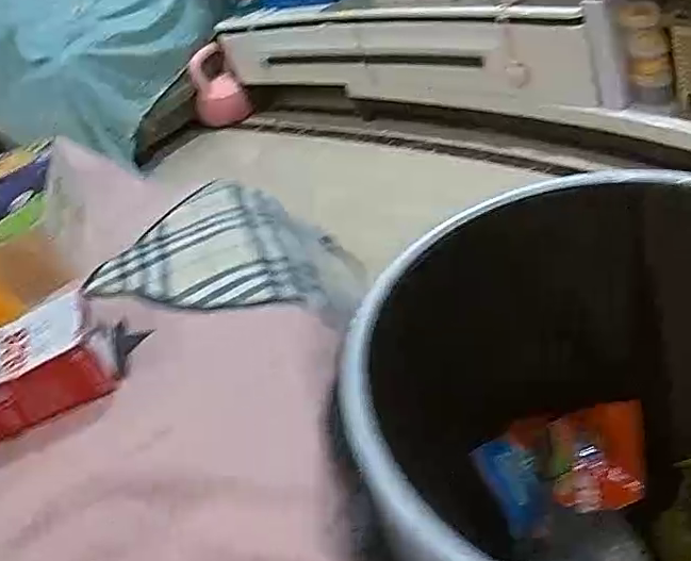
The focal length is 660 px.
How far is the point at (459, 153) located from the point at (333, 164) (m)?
Measured point to point, the point at (459, 153) and the point at (333, 164) are 0.312 m apart.
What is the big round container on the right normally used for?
Holding trash
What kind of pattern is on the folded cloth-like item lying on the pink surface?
It has a plaid pattern of dark stripes on a pale background.
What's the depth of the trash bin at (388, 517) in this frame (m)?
Measured from the camera, the trash bin at (388, 517) is 0.156 m away.
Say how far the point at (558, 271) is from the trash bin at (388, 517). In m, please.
Measured in 3D, the distance from the point at (558, 271) to the trash bin at (388, 517) is 0.157 m.
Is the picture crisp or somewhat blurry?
Somewhat blurry
